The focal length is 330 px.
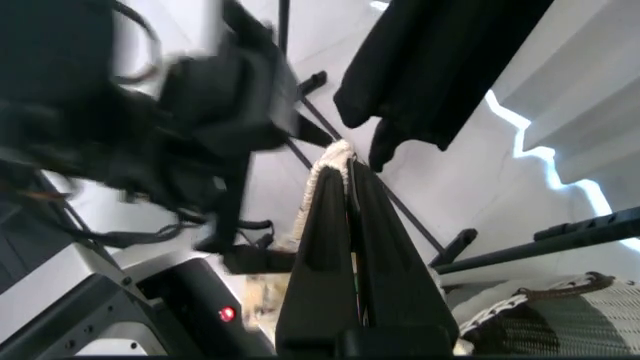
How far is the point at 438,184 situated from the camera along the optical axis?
106.4 cm

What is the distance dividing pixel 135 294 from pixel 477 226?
3.154ft

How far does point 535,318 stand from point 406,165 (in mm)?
543

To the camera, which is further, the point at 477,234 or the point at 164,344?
the point at 477,234

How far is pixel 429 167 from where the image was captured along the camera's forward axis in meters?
1.084

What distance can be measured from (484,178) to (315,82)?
0.658 m

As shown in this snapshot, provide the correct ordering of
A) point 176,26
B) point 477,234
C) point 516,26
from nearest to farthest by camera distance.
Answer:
point 516,26
point 477,234
point 176,26

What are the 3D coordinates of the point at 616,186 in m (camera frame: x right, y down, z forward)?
(0.986, 0.024, 1.059)

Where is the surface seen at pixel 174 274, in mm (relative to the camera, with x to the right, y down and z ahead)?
(-289, 191, 650)

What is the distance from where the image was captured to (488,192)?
1.077m

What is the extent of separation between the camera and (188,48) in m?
1.133

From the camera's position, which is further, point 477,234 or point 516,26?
point 477,234

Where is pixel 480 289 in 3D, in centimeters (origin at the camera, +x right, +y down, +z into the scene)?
(33.6, 22.8, 66.7)

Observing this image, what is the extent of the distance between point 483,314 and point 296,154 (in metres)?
0.695

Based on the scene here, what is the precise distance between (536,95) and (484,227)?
1.707 feet

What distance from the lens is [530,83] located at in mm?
1127

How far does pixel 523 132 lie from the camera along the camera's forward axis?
3.851 ft

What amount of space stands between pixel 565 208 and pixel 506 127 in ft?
1.108

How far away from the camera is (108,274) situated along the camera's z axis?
0.406 m

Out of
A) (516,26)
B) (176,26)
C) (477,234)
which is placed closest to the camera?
(516,26)

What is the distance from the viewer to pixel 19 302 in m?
0.376

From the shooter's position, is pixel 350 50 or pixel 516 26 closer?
pixel 516 26

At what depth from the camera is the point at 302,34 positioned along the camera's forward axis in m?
1.212
